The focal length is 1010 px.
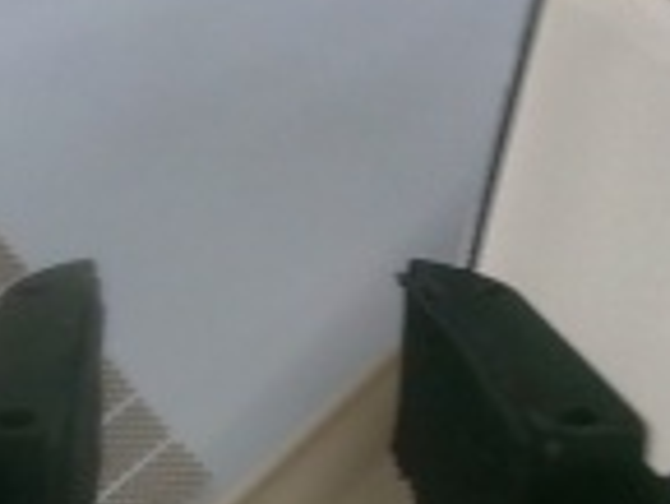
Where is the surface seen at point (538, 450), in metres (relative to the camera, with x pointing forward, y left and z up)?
(0.074, -0.014, -0.014)

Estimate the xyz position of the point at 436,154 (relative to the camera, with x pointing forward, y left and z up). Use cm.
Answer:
(33.0, -3.0, 3.1)

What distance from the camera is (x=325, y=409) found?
0.779 feet

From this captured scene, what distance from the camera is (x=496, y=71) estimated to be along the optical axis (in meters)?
0.372

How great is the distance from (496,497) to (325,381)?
0.179 m

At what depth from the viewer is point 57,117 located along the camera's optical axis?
0.854 ft

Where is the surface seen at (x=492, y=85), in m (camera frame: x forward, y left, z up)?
(0.366, -0.053, 0.058)

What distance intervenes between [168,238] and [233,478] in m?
0.068

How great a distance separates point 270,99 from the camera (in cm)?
30.5

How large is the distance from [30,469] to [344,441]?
0.176 meters

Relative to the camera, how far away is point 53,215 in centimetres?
24.2

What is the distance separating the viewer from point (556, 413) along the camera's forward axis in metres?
0.077

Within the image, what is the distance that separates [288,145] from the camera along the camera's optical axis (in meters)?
0.298

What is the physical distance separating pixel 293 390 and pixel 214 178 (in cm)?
6.5

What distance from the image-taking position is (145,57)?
11.40 inches

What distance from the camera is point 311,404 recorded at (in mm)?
243
